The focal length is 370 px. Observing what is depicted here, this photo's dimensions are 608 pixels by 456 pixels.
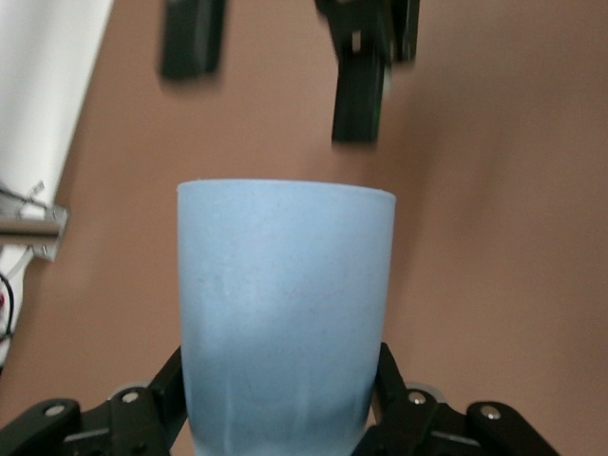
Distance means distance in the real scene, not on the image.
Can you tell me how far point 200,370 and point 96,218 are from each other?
54.3cm

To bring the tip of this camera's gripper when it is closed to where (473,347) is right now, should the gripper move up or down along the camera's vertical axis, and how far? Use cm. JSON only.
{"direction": "down", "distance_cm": 8.3}

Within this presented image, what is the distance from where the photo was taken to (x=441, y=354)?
46.7 cm

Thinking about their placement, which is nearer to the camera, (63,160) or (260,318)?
(260,318)

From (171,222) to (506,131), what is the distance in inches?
18.61

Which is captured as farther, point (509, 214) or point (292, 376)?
point (509, 214)

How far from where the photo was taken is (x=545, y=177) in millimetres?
453

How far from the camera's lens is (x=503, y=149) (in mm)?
463

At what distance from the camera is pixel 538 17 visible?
1.515 feet

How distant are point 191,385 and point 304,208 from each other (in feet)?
0.224

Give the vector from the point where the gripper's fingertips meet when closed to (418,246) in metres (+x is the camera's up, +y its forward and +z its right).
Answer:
(0.043, 0.313, 0.155)

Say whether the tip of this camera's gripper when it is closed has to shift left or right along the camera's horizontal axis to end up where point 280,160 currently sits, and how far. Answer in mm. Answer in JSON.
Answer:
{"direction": "left", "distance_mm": 26}

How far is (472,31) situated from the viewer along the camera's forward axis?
1.560ft

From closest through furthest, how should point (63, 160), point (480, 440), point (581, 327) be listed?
point (480, 440)
point (581, 327)
point (63, 160)

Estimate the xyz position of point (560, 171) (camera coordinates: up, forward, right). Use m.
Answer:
(0.075, 0.450, 0.312)

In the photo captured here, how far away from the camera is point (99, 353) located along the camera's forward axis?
55.3 centimetres

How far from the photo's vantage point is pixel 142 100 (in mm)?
558

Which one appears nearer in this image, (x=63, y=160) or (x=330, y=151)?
(x=330, y=151)

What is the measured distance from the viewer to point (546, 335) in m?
0.446

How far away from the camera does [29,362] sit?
1.884ft

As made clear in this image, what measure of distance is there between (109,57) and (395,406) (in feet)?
2.159

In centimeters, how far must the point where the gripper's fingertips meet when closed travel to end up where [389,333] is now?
34.4

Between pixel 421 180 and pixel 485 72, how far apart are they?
6.34 inches

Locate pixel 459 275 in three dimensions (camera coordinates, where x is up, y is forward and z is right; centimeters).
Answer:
(-5.5, 46.7, 19.4)

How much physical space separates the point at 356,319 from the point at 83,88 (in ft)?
2.134

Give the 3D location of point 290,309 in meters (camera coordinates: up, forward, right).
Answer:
(-0.021, 0.099, -0.005)

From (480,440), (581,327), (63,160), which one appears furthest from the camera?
(63,160)
